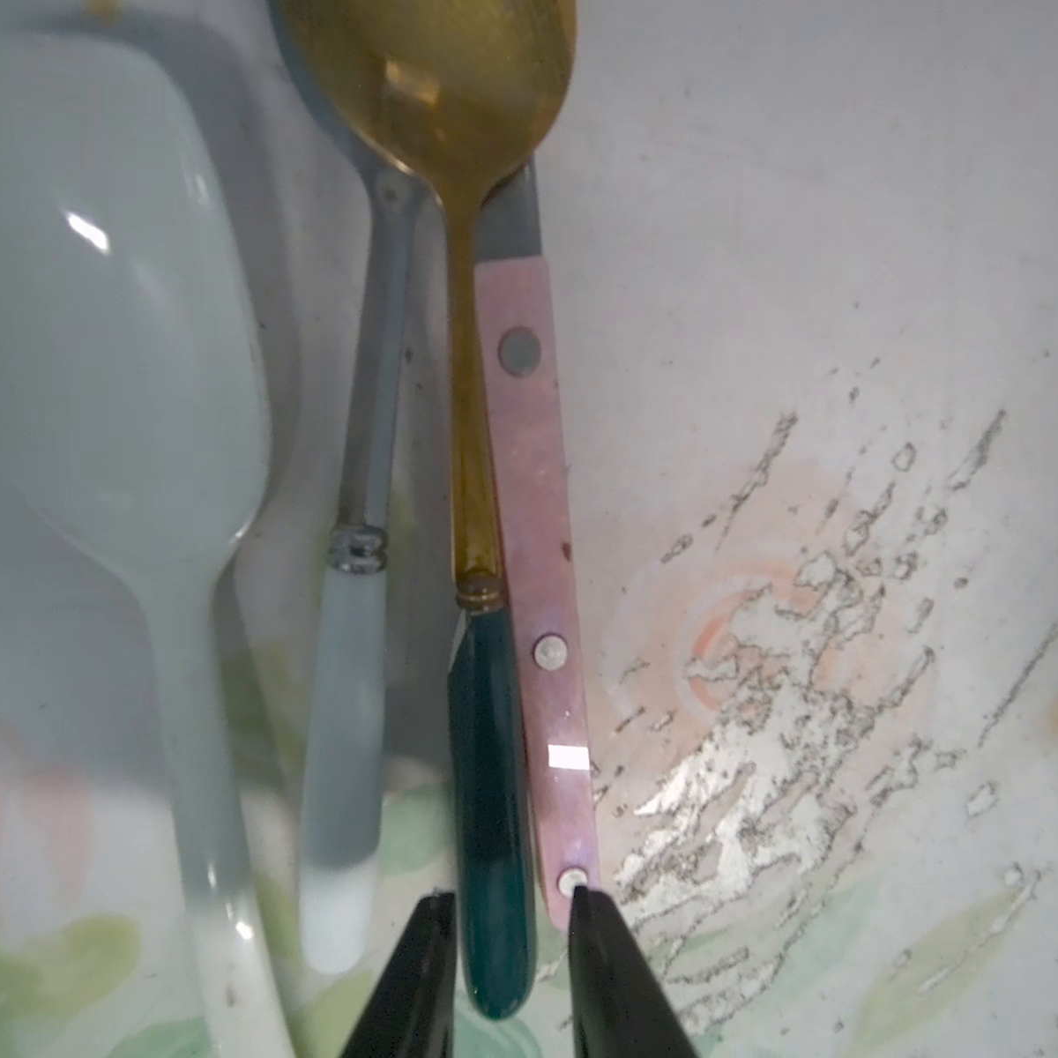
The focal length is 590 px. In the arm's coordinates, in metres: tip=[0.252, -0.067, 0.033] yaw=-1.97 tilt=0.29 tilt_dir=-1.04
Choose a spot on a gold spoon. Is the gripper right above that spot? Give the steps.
Gold spoon: at (490, 825)
Spot straight below the gripper: (505, 846)
Offset right in the picture ≈ -0.003 m
Offset up in the picture ≈ 0.004 m
Picture right, in the arm's axes = (cos(yaw), sin(yaw)) = (cos(-1.97), sin(-1.97)) = (-0.389, -0.921)
Picture up, in the arm's axes = (-sin(yaw), cos(yaw)) = (0.921, -0.389)
Move = offset right * picture right + offset up * picture up = -0.003 * (-0.389, -0.921) + 0.004 * (0.921, -0.389) = (0.005, 0.001) m
Goal = tip + move = (0.252, -0.067) + (0.005, 0.001) = (0.257, -0.066) m
Distance to move = sqrt(0.005^2 + 0.001^2) = 0.005 m
Lined up (within 0.02 m)? 0.005 < 0.02, so yes
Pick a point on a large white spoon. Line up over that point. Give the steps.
Large white spoon: at (98, 367)
Spot straight below the gripper: (505, 846)
Offset right in the picture ≈ -0.055 m
Offset up in the picture ≈ 0.076 m
Picture right, in the arm's axes = (cos(yaw), sin(yaw)) = (cos(-1.97), sin(-1.97)) = (-0.389, -0.921)
Picture up, in the arm's axes = (-sin(yaw), cos(yaw)) = (0.921, -0.389)
Move = offset right * picture right + offset up * picture up = -0.055 * (-0.389, -0.921) + 0.076 * (0.921, -0.389) = (0.091, 0.021) m
Goal = tip + move = (0.252, -0.067) + (0.091, 0.021) = (0.343, -0.046) m
Distance to move = sqrt(0.091^2 + 0.021^2) = 0.093 m
Lined up already (within 0.02 m)? 0.093 >= 0.02, so no
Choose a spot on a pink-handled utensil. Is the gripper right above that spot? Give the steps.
Pink-handled utensil: at (537, 549)
Spot straight below the gripper: (505, 846)
Offset right in the picture ≈ 0.005 m
Offset up in the picture ≈ 0.050 m
Picture right, in the arm's axes = (cos(yaw), sin(yaw)) = (cos(-1.97), sin(-1.97)) = (-0.389, -0.921)
Picture up, in the arm's axes = (-sin(yaw), cos(yaw)) = (0.921, -0.389)
Move = offset right * picture right + offset up * picture up = 0.005 * (-0.389, -0.921) + 0.050 * (0.921, -0.389) = (0.044, -0.024) m
Goal = tip + move = (0.252, -0.067) + (0.044, -0.024) = (0.296, -0.091) m
Distance to move = sqrt(0.044^2 + (-0.024)^2) = 0.050 m
Lined up (within 0.02 m)? 0.050 >= 0.02, so no
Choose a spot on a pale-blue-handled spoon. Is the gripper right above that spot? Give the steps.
Pale-blue-handled spoon: at (345, 733)
Spot straight below the gripper: (505, 846)
Offset right in the picture ≈ -0.027 m
Offset up in the picture ≈ 0.022 m
Picture right, in the arm's axes = (cos(yaw), sin(yaw)) = (cos(-1.97), sin(-1.97)) = (-0.389, -0.921)
Picture up, in the arm's axes = (-sin(yaw), cos(yaw)) = (0.921, -0.389)
Move = offset right * picture right + offset up * picture up = -0.027 * (-0.389, -0.921) + 0.022 * (0.921, -0.389) = (0.031, 0.016) m
Goal = tip + move = (0.252, -0.067) + (0.031, 0.016) = (0.283, -0.051) m
Distance to move = sqrt(0.031^2 + 0.016^2) = 0.035 m
Lined up (within 0.02 m)? 0.035 >= 0.02, so no
